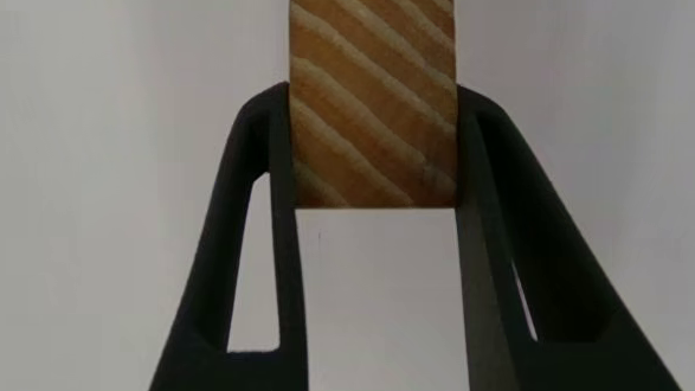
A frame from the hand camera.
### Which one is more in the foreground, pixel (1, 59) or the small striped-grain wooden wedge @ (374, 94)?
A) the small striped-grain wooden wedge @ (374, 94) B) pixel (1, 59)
A)

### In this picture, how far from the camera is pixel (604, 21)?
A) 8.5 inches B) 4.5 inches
A)

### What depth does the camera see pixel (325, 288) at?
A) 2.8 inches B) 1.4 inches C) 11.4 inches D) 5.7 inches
C)

